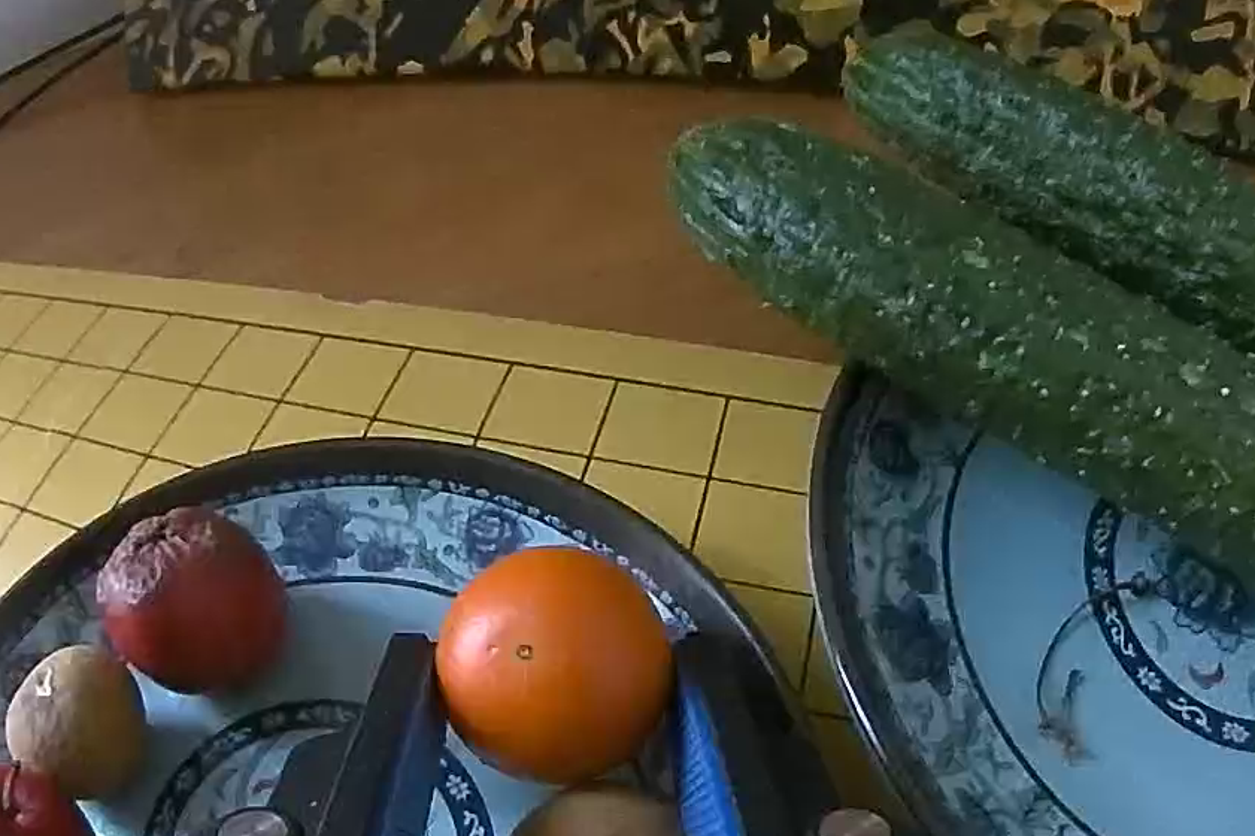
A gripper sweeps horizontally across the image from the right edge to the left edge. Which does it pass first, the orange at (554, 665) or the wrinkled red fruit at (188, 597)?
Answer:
The orange.
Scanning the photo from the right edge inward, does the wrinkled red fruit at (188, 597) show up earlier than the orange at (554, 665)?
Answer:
No.
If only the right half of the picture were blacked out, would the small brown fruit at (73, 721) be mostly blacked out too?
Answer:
No.
